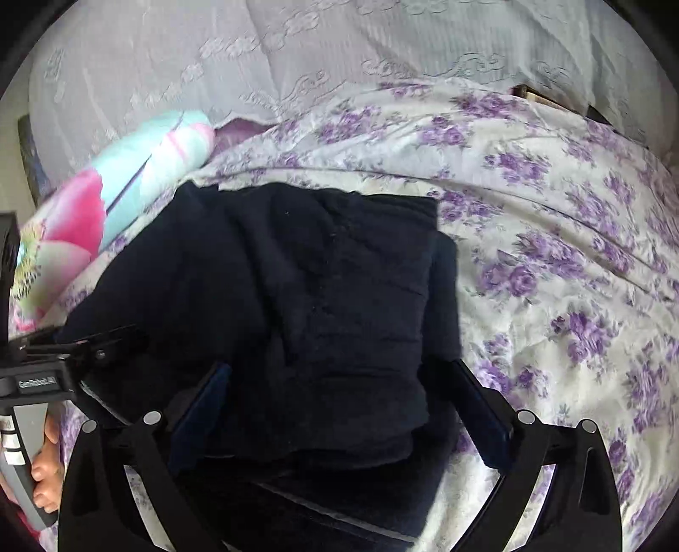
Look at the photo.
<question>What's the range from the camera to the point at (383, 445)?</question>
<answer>8 cm.</answer>
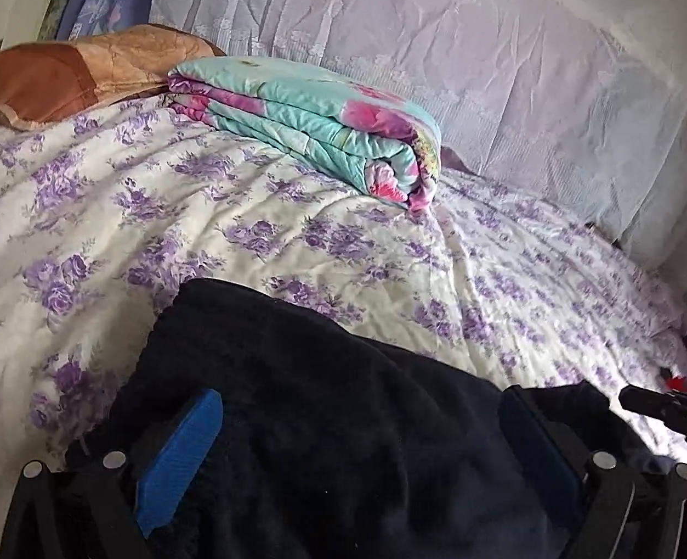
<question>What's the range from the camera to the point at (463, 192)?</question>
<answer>70 cm.</answer>
